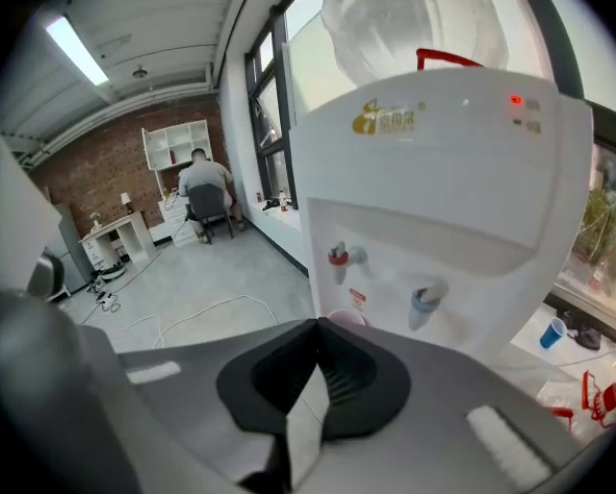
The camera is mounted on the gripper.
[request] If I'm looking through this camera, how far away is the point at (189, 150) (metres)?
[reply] Around 2.02 m
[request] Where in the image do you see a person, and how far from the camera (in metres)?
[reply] (201, 170), 1.54 m
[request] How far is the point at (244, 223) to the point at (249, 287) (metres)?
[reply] Around 1.47 m
